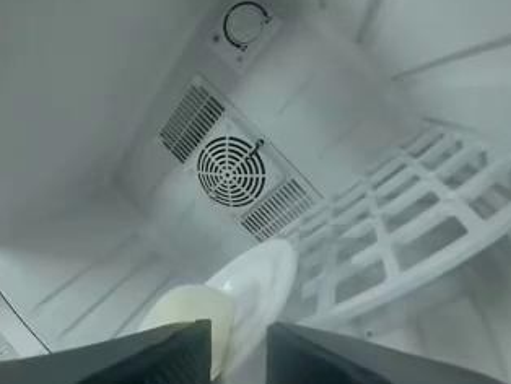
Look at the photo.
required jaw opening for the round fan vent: 3.1 inches
